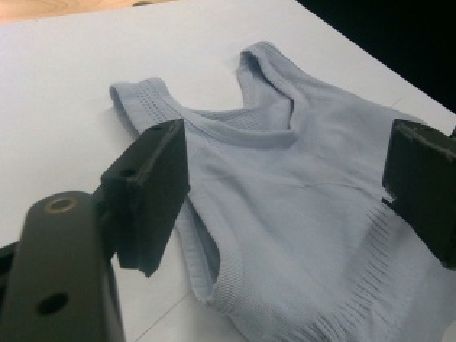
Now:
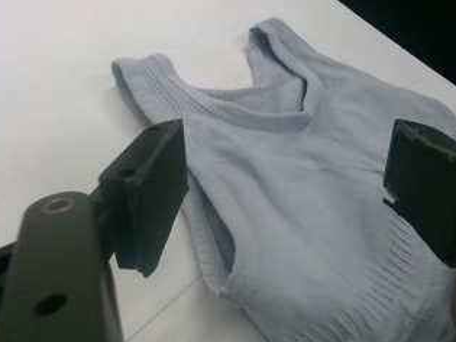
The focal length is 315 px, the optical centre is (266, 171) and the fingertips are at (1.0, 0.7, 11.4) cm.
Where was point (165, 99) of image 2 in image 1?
[160, 120]
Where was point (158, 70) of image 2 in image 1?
[153, 92]
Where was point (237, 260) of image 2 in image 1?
[222, 270]
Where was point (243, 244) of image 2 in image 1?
[228, 255]
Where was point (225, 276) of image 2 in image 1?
[211, 286]
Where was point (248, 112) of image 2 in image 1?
[238, 131]
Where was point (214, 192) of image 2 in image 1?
[204, 207]
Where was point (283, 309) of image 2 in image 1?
[265, 316]
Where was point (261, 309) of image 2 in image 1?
[244, 316]
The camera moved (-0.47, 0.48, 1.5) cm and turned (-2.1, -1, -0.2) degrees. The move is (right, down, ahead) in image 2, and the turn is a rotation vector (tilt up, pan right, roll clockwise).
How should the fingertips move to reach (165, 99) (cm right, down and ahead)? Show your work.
Same point in image 1: (160, 120)
Lens distortion: small
Corrected for the turn = (160, 120) rotated by (2.1, 1, 0.2) degrees = (166, 108)
Shift in y = 108 - 99 = 9 px, too small to triangulate
Depth ≈ 25.1 cm
Right of the camera = (x - centre x) * depth / focal length = (165 - 266) * 25.1 / 315 = -8.0 cm
Down from the camera = (y - centre y) * depth / focal length = (99 - 171) * 25.1 / 315 = -5.7 cm
From the fingertips = (right, down, depth) - fingertips = (-8.0, -5.7, 25.1) - (1.0, 0.7, 11.4) = (-9.0, -6.4, 13.7) cm
Between the fingers? no
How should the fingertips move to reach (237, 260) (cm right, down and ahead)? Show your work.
Same point in image 1: (222, 270)
Lens distortion: small
Corrected for the turn = (222, 270) rotated by (2.1, 1, 0.2) degrees = (228, 257)
Shift in x = 228 - 237 = -9 px, too small to triangulate
Depth ≈ 18.2 cm
Right of the camera = (x - centre x) * depth / focal length = (237 - 266) * 18.2 / 315 = -1.7 cm
Down from the camera = (y - centre y) * depth / focal length = (260 - 171) * 18.2 / 315 = 5.1 cm
From the fingertips = (right, down, depth) - fingertips = (-1.7, 5.1, 18.2) - (1.0, 0.7, 11.4) = (-2.7, 4.4, 6.8) cm
Between the fingers? no
